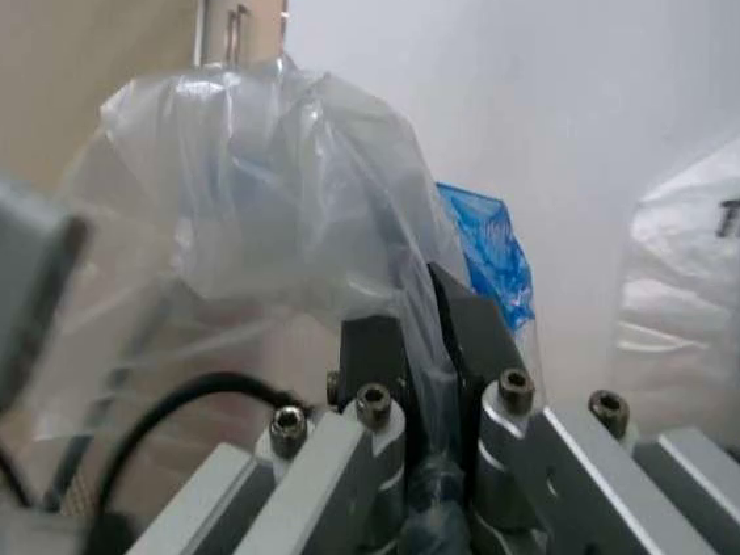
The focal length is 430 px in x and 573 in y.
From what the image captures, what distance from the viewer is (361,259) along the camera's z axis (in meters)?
0.121

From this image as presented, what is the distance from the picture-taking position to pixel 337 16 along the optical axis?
0.750 meters

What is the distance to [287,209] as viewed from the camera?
129 mm

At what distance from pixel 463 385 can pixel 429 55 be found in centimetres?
57.0

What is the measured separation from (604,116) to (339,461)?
46.9 centimetres

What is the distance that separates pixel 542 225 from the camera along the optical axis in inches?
18.88

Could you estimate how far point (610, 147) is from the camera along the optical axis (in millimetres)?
435

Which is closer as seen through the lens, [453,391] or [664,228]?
[453,391]

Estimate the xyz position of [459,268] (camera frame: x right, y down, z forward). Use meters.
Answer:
(0.028, -0.002, 0.133)

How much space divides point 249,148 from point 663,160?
1.373 ft

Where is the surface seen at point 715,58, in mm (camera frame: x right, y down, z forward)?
(307, -146, 381)

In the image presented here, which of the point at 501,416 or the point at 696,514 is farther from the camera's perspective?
the point at 501,416

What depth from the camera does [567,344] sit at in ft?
1.481

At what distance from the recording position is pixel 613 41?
0.440 metres

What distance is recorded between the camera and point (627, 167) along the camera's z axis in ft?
1.390

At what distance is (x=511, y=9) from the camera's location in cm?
52.1

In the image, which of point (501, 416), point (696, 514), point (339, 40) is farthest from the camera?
point (339, 40)

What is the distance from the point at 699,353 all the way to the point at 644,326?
0.043 metres

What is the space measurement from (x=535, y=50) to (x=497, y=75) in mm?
48

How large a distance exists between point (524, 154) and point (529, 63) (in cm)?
8.0

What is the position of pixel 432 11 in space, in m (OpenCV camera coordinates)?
(0.088, -0.282, 0.604)

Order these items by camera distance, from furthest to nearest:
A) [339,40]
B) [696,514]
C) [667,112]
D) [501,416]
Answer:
1. [339,40]
2. [667,112]
3. [501,416]
4. [696,514]

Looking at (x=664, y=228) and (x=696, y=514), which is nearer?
(x=696, y=514)
